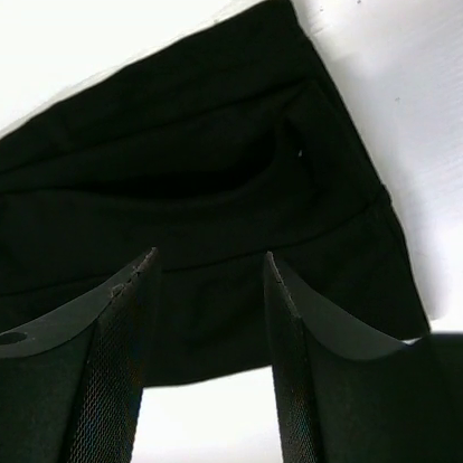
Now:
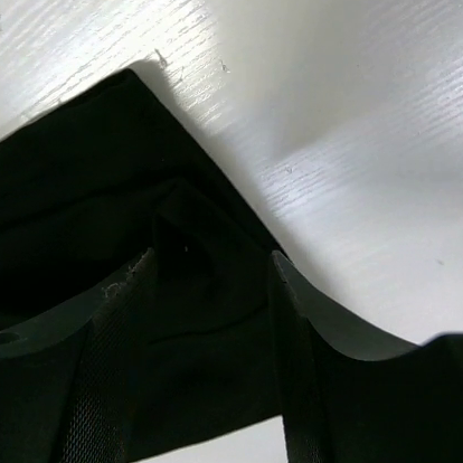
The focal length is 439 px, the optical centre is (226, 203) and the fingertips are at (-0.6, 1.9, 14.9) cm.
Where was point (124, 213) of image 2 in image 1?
[248, 121]
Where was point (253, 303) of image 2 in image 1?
[350, 210]
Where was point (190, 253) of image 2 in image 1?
[301, 159]
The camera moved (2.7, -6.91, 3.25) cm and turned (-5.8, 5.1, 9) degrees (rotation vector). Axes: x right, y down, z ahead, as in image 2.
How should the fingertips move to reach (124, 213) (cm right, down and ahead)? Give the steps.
Same point in image 1: (248, 121)
Lens distortion: small
Corrected for the turn = (248, 121) rotated by (5.8, -5.1, -9) degrees = (192, 75)
Shift in y = 75 - 213 = -138 px
Pixels from centre = 75 - 203 = -128 px
Depth = (focal length * move down - pixels from centre * move ahead) / shift = (439 * (-6.91) - (-128) * 3.25) / (-138) = (-3033.49 - (-416)) / (-138) = -2617.49 / (-138) = 19.0 cm
Right of the camera = (x - centre x) * depth / focal length = (124 - 226) * 19.0 / 439 = -4.4 cm
Down from the camera = (y - centre y) * depth / focal length = (213 - 203) * 19.0 / 439 = 0.4 cm
From the fingertips = (right, down, depth) - fingertips = (-4.4, 0.4, 19.0) - (-0.6, 1.9, 14.9) = (-3.8, -1.5, 4.1) cm
If I closed now, would that point be between the fingertips? no
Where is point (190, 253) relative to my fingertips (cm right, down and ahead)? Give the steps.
Same point in image 1: (301, 159)
Lens distortion: small
Corrected for the turn = (301, 159) rotated by (5.8, -5.1, -9) degrees = (251, 106)
Shift in y = 106 - 253 = -147 px
Pixels from centre = 106 - 203 = -97 px
Depth = (focal length * move down - pixels from centre * move ahead) / shift = (439 * (-6.91) - (-97) * 3.25) / (-147) = (-3033.49 - (-315.25)) / (-147) = -2718.24 / (-147) = 18.5 cm
Right of the camera = (x - centre x) * depth / focal length = (190 - 226) * 18.5 / 439 = -1.5 cm
Down from the camera = (y - centre y) * depth / focal length = (253 - 203) * 18.5 / 439 = 2.1 cm
From the fingertips = (right, down, depth) - fingertips = (-1.5, 2.1, 18.5) - (-0.6, 1.9, 14.9) = (-0.9, 0.2, 3.6) cm
If I closed now, would that point be between the fingertips? no
